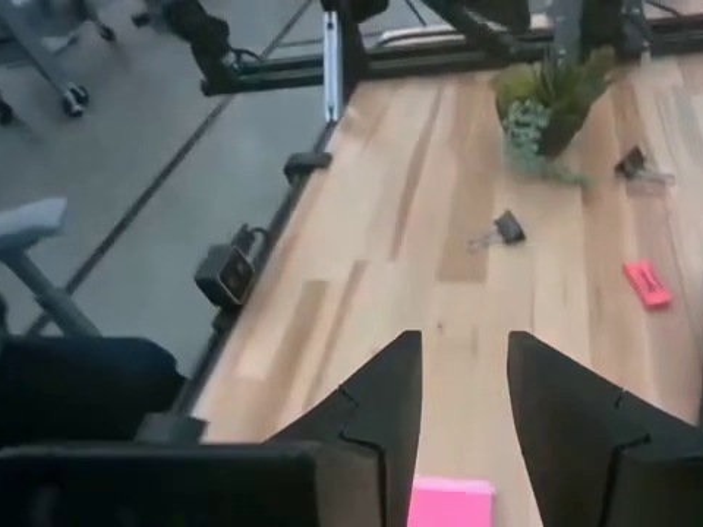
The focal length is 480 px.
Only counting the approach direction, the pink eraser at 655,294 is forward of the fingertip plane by 0.259m.
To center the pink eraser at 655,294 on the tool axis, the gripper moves 0.180m to the right and 0.102m down.
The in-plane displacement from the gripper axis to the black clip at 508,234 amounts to 0.073m to the right and 0.077m down.
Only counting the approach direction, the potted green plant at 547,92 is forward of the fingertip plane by 0.420m.
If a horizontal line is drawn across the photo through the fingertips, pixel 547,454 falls below it.
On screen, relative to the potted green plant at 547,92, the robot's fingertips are lower.
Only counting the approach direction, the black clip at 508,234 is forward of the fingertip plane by 0.346m.
